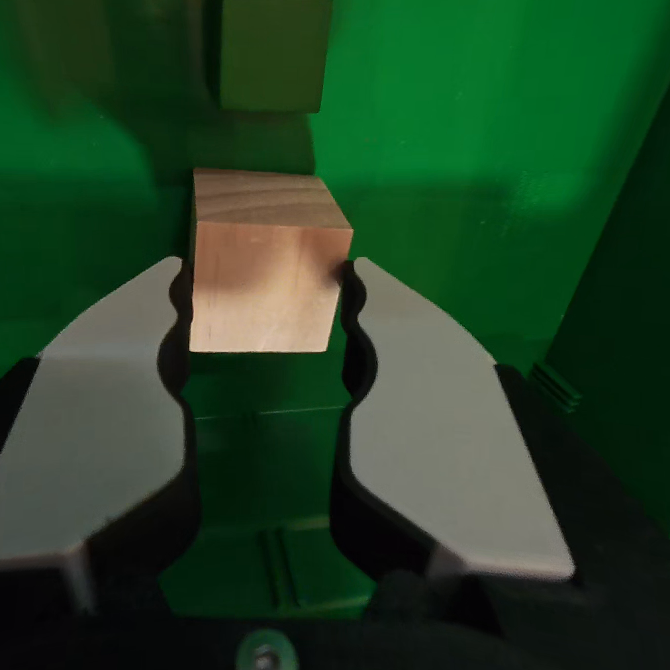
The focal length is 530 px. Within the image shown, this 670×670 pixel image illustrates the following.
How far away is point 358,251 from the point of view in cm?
18.7

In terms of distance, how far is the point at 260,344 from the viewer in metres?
0.15

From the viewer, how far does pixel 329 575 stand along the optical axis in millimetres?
176

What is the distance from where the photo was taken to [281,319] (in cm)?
14.3

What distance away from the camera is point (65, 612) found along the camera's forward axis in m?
0.06

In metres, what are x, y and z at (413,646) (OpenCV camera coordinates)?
(0.007, 0.030, 0.056)

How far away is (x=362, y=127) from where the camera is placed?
0.530 feet

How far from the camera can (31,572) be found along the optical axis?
6.0cm

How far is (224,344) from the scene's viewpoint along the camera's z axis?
0.14 m

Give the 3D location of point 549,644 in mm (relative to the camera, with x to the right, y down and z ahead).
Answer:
(21, 32, 62)

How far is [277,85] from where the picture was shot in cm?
12.1
